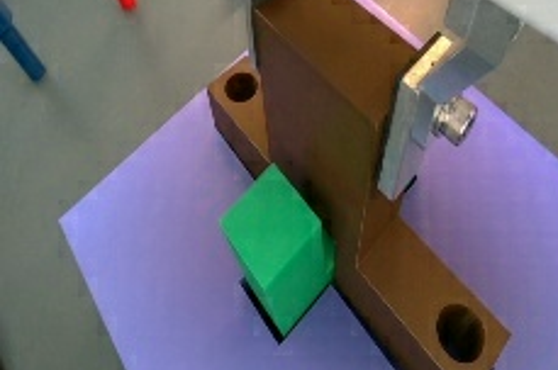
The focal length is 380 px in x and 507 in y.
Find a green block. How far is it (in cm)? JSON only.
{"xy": [283, 251], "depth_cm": 15.0}
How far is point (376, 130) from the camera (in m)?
0.123
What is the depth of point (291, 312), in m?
0.180
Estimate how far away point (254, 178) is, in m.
0.226
